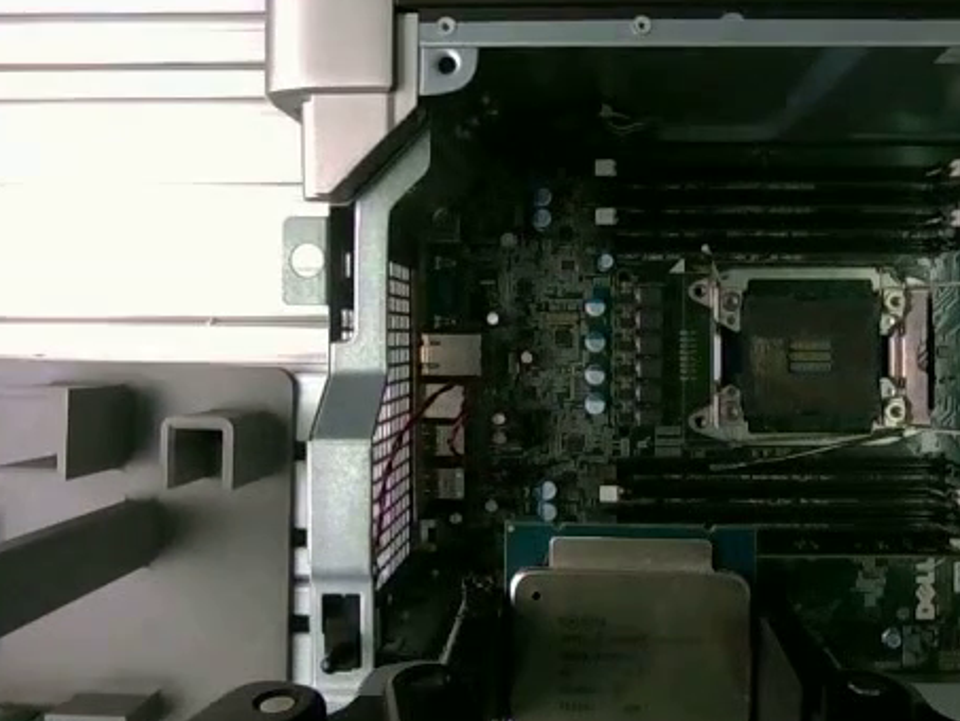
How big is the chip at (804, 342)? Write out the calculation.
Actual span: about 6.4 cm
Endpoints: (804, 280), (804, 431)
Span in pixels = 431 - 280 = 151 px
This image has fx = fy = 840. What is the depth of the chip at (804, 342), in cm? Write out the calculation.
Distance from the camera = focal length * actual span / span in pixels = 840 * 6.4 / 151 = 35.6 cm
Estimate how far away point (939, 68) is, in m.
0.246
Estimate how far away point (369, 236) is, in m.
0.229
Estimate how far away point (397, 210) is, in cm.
23.4
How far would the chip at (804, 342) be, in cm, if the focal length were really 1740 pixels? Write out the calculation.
Distance from the camera = focal length * actual span / span in pixels = 1740 * 6.4 / 151 = 73.7 cm
